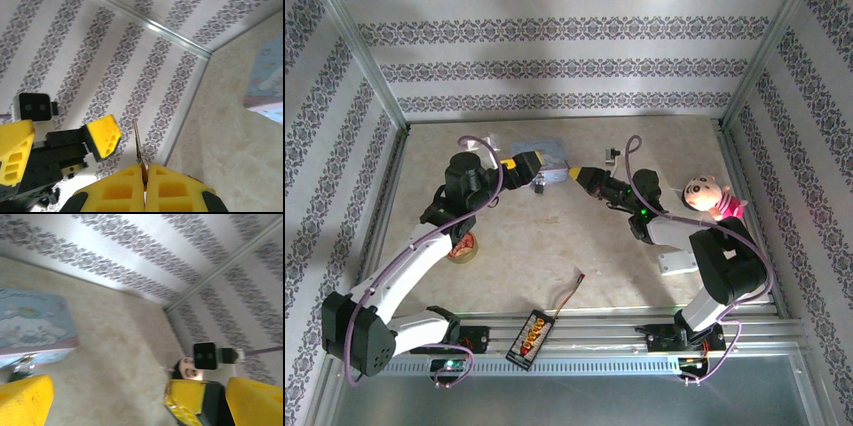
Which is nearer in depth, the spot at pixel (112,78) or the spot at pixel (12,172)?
The spot at pixel (12,172)
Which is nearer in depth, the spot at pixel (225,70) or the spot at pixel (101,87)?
The spot at pixel (225,70)
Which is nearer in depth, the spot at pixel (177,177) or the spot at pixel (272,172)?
The spot at pixel (177,177)
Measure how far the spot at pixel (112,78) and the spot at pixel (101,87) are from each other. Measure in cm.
Around 5.9cm
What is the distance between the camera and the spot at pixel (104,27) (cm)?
Around 71.5cm
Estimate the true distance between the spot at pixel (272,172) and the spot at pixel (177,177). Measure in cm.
Around 28.6cm
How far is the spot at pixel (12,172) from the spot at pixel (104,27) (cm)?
Around 68.1cm
